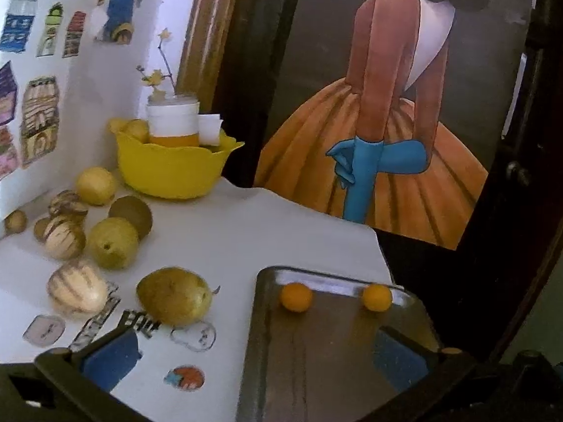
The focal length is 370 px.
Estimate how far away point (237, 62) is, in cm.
83.2
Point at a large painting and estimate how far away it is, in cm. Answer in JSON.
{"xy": [390, 96], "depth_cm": 81.3}
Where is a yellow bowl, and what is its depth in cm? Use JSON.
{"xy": [172, 167], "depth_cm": 51.8}
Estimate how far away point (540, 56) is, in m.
0.67
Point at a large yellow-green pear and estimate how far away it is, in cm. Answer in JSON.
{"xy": [175, 296], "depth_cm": 29.7}
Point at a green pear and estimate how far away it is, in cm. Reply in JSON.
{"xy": [113, 242], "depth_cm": 35.0}
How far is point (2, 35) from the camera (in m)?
0.25
